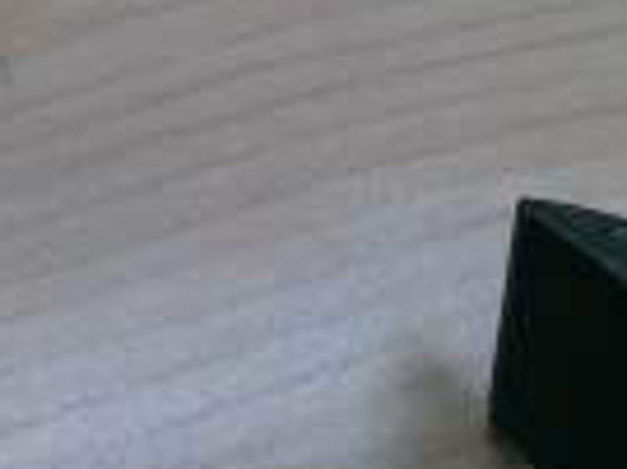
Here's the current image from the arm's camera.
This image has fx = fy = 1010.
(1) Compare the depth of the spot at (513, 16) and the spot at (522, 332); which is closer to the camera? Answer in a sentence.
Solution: Comparing the spot at (513, 16) with the spot at (522, 332), the nearer to the camera is the spot at (522, 332).
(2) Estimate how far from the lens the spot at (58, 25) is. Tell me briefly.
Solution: The scene depth at the spot at (58, 25) is 127 mm.
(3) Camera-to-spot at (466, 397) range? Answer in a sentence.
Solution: Measured from the camera, the spot at (466, 397) is 116 mm away.
